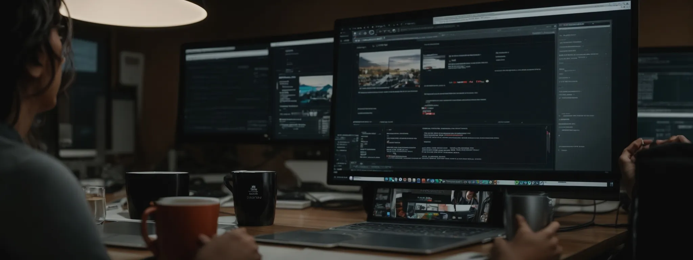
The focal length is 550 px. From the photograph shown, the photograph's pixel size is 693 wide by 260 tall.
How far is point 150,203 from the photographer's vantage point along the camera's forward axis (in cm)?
71

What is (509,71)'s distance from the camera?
96cm

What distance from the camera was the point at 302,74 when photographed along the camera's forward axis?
1.49 meters

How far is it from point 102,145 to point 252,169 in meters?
0.75

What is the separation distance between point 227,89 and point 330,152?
621 millimetres

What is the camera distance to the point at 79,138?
224cm

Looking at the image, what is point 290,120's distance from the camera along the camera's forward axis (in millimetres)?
1502

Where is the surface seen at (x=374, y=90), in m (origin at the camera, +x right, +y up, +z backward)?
(0.05, 0.08, -1.06)

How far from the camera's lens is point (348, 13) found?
2.05 m

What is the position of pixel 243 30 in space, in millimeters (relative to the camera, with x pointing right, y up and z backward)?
(-433, 416, -2307)

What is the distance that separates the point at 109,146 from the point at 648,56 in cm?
202

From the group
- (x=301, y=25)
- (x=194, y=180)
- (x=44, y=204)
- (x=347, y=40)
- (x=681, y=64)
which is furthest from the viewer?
(x=301, y=25)

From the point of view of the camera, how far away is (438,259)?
2.24 feet

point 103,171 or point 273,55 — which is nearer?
point 273,55

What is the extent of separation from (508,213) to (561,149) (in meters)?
0.19

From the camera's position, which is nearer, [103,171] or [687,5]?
[687,5]

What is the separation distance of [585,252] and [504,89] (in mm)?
304

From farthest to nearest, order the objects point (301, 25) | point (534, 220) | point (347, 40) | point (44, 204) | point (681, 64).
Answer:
point (301, 25)
point (681, 64)
point (347, 40)
point (534, 220)
point (44, 204)

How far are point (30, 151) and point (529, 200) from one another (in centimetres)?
63

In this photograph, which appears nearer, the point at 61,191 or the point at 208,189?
the point at 61,191

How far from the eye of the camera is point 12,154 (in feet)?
1.58

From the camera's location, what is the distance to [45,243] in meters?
0.47

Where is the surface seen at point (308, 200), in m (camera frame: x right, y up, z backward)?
(-0.10, -0.18, -1.37)
